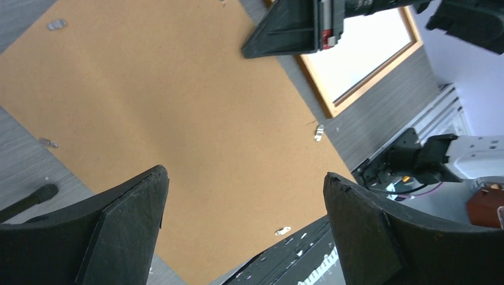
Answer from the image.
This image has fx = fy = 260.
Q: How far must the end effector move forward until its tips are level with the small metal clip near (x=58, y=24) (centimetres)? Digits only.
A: 19.7
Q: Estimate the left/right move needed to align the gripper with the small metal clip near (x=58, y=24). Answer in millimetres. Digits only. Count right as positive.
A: -207
